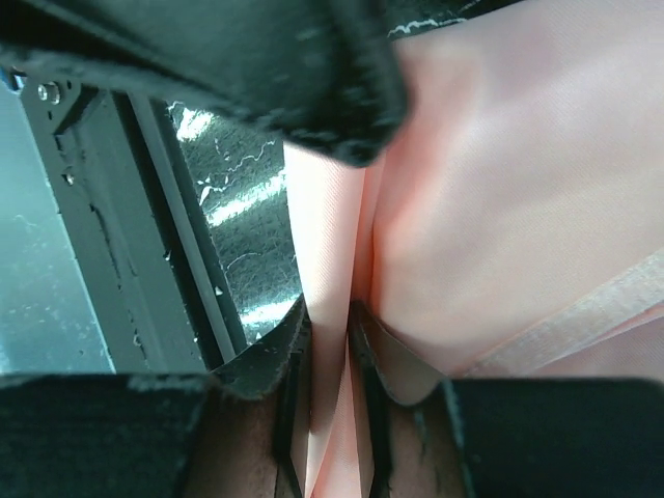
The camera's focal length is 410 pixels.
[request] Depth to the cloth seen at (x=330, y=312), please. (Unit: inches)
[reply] Maybe 4.6 inches.
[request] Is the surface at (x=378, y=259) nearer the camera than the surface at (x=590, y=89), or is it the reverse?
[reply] That's the surface at (x=590, y=89).
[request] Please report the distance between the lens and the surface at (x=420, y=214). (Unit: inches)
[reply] Maybe 4.2 inches.
